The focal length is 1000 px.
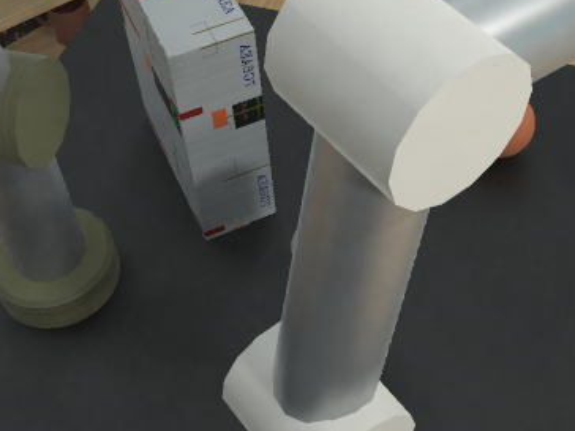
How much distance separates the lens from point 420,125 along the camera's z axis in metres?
0.349

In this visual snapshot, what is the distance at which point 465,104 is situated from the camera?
35.9 centimetres

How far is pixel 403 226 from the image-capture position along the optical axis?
416 millimetres

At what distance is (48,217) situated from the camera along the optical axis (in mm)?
679

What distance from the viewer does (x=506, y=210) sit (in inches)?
30.85

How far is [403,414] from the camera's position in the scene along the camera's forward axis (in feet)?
1.716

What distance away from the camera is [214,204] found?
756 mm

